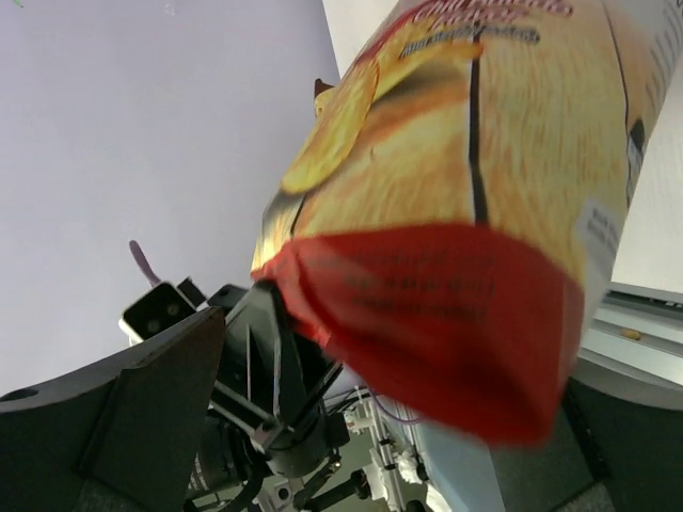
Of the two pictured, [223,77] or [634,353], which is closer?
[634,353]

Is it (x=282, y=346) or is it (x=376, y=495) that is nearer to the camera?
(x=282, y=346)

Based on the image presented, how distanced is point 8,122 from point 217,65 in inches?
14.86

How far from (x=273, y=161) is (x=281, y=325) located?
695mm

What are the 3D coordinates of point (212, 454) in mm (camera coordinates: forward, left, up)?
(294, 94, -138)

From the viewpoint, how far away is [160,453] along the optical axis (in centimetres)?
9.9

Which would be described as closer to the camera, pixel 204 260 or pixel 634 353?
pixel 634 353

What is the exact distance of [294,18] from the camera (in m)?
0.816

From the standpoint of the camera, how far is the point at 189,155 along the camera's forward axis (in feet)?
2.625

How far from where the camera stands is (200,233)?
0.820 metres

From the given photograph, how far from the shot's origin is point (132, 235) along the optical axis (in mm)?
794

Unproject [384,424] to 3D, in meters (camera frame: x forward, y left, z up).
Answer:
(1.375, -0.128, -0.539)

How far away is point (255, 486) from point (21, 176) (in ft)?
2.443

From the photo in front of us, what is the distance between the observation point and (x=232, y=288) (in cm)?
28.4

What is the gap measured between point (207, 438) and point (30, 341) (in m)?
0.683

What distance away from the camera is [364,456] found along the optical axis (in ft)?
4.930

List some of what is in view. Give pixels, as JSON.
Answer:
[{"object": "bag", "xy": [448, 213]}]

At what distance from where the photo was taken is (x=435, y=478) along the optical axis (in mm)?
900
